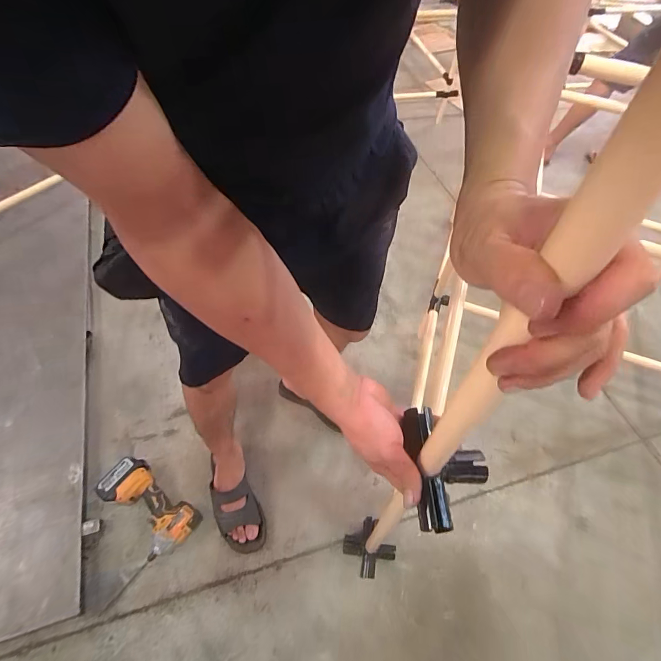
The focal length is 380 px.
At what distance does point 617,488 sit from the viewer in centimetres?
111.7

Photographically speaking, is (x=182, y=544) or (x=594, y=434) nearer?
(x=182, y=544)

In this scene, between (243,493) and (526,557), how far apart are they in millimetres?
792

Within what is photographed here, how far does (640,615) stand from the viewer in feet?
3.175

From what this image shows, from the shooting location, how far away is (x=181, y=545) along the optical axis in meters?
0.995

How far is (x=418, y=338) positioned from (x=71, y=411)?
1.147 meters

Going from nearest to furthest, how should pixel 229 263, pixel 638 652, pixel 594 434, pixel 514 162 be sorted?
pixel 514 162
pixel 229 263
pixel 638 652
pixel 594 434

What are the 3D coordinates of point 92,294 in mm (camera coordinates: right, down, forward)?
(-844, -126, 1348)

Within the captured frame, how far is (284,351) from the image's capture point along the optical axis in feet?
1.180

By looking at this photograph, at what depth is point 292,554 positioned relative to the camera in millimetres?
1005

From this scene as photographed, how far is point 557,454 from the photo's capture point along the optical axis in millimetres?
1156

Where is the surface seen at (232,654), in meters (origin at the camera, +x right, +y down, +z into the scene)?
(-0.234, 0.775, 0.910)

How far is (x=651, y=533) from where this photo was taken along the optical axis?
1049 mm

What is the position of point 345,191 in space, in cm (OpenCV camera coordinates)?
(1.9, -18.0, 49.2)

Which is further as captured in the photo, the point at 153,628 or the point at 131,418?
the point at 131,418

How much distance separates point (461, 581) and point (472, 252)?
110.0 cm

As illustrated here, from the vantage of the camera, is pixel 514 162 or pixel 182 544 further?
pixel 182 544

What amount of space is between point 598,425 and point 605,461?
0.110 meters

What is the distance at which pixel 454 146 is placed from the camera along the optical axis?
2.062m

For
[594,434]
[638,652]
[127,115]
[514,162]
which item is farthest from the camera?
[594,434]

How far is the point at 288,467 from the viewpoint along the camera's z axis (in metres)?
1.110

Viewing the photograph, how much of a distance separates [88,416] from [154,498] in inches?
13.87

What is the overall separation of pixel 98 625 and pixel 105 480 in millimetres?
345
